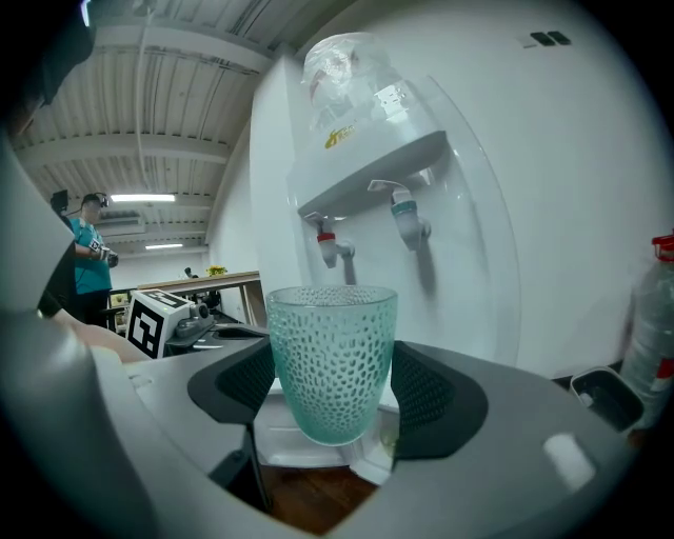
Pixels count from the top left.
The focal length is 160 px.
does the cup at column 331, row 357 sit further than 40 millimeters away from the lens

Yep

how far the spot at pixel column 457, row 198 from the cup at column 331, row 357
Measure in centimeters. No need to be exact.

19 centimeters

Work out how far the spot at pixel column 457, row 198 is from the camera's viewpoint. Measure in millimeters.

138 millimeters

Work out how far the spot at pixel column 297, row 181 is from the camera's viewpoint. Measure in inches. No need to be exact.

10 inches

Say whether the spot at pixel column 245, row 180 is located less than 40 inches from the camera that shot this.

Nope

